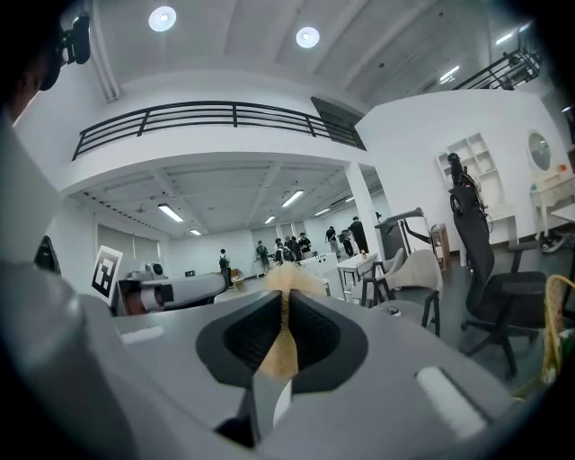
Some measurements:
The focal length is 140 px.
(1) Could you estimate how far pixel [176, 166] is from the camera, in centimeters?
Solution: 171.9 cm.
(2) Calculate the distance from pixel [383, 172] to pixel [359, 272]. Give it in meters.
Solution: 2.484 m.
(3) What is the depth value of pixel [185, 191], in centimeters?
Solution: 248.0 cm.
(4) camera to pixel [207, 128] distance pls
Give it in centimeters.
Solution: 144.6 cm.
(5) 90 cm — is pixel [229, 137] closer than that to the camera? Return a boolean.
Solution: False
